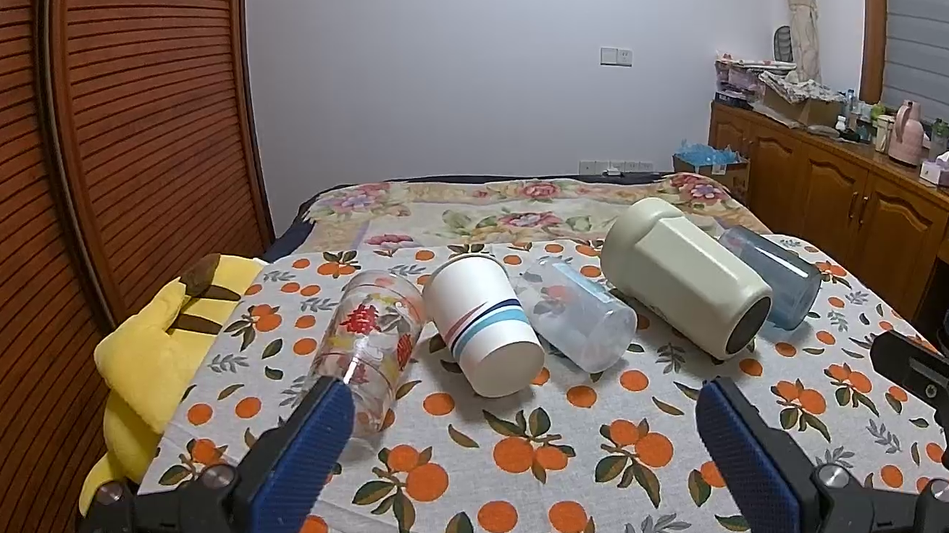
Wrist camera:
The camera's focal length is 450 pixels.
Does a 1 inch opening suffice to grasp the white paper cup at pixel 476,311 across its width?
Options: Yes | No
No
The length of the white paper cup at pixel 476,311 is what?
Options: 6 inches | 11 inches | 4 inches | 17 inches
4 inches
need distance the yellow plush at pixel 150,360 to the floral bedspread at pixel 528,210
Options: 21 inches | 84 inches | 42 inches
42 inches
Tell me the distance from the camera to the white paper cup at pixel 476,311.
Options: 44 inches | 22 inches | 6 inches | 11 inches
11 inches
